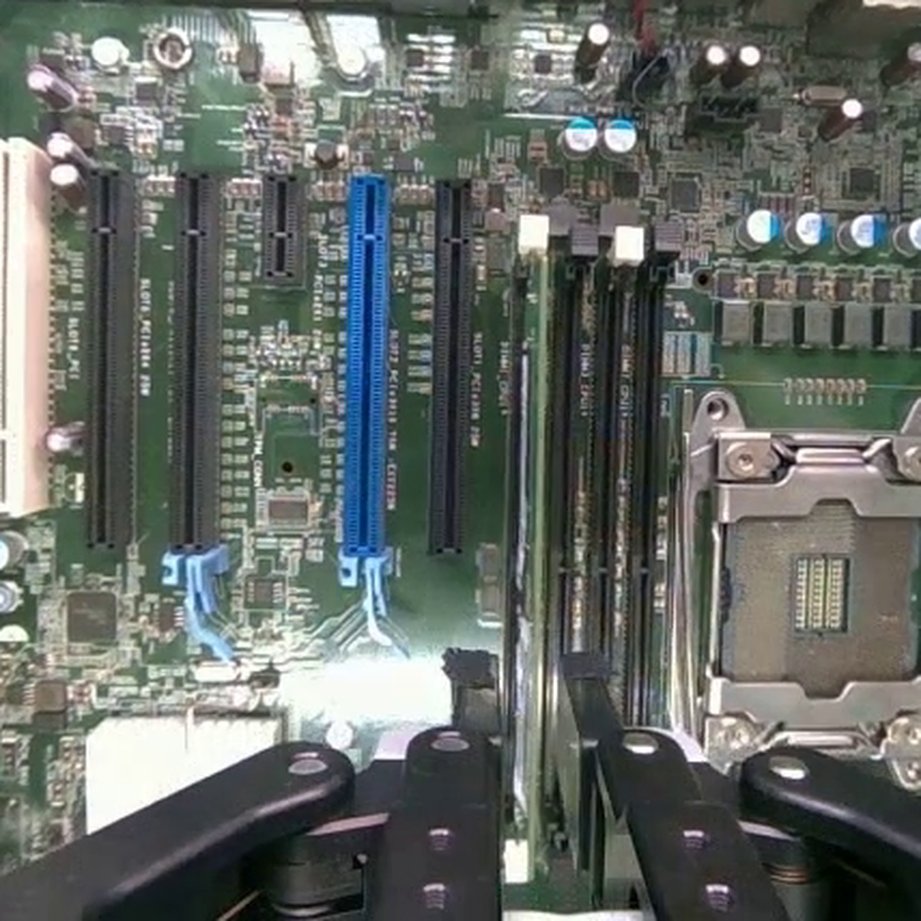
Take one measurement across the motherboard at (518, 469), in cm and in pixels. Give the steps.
Actual size ≈ 19.4 cm
Endpoints: (515, 797), (524, 14)
Apparent size = √((524 − 515)² + (797 − 14)²) = 783 px
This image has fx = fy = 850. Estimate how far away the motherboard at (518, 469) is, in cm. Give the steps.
Distance from the camera = focal length × actual size ÷ apparent size = 850 × 19.4 ÷ 783 = 21.1 cm
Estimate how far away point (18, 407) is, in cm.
19.3
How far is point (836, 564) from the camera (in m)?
0.216
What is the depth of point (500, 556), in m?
0.213
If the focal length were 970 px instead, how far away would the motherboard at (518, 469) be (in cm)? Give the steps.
Distance from the camera = focal length × actual size ÷ apparent size = 970 × 19.4 ÷ 783 = 24.0 cm
